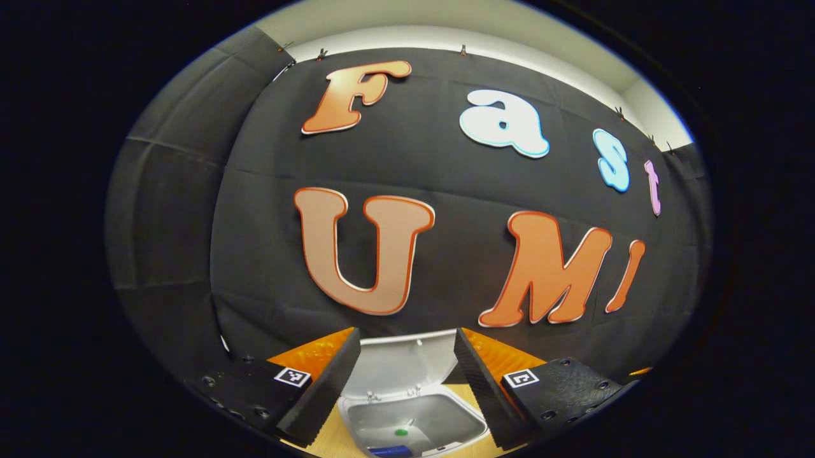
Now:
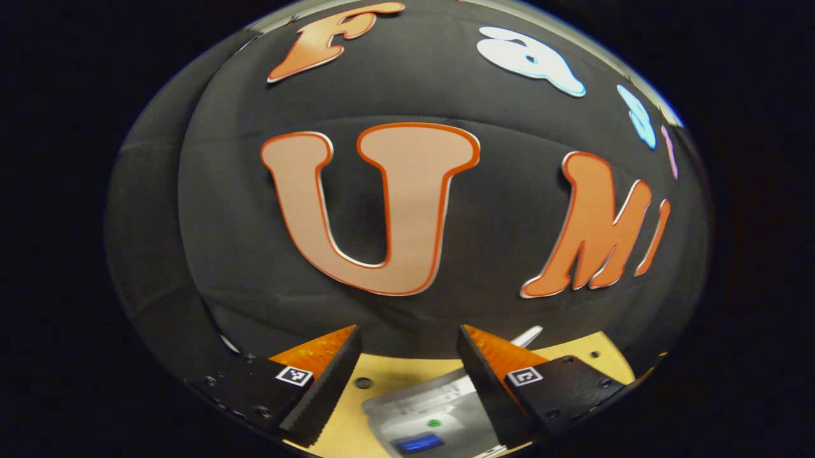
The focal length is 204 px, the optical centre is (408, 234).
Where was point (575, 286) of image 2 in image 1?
[532, 320]
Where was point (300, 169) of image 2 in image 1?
[323, 218]
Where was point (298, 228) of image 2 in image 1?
[313, 256]
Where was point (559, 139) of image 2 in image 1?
[510, 201]
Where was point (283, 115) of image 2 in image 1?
[312, 171]
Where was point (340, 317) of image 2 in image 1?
[332, 331]
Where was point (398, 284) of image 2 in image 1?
[379, 305]
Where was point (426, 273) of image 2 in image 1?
[399, 299]
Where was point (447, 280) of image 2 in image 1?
[416, 306]
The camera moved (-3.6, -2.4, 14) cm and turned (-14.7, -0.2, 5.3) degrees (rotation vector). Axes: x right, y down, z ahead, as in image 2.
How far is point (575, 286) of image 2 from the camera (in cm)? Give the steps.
Match in image 1: (532, 320)
Lens distortion: too large to triangulate
Depth ≈ 34.1 cm
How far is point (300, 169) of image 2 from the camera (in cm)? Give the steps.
Match in image 1: (323, 218)
Lens distortion: too large to triangulate
Depth ≈ 28.5 cm
